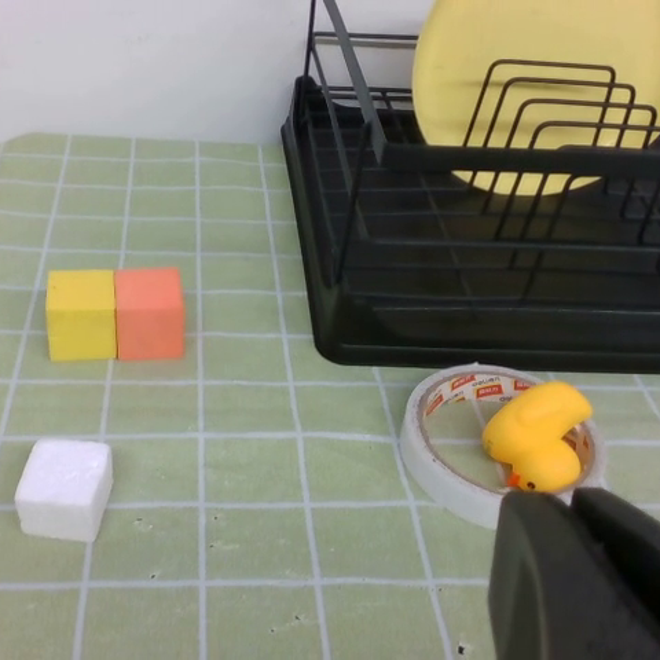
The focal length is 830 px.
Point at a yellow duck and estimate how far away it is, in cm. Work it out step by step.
Position in the image: (535, 433)
Edge pixels: (484, 429), (572, 439)
Apparent size = √((572 - 484)² + (439 - 429)²) = 89 px
True size ≈ 4.3 cm
Depth = focal length × true size / apparent size = 830 × 4.3 / 89 = 40.1 cm
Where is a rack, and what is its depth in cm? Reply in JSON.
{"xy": [464, 332], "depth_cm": 47.6}
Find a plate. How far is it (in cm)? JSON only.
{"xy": [532, 70], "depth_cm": 58.5}
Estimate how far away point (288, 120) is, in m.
0.710
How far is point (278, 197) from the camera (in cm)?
63.0
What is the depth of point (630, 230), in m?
0.591
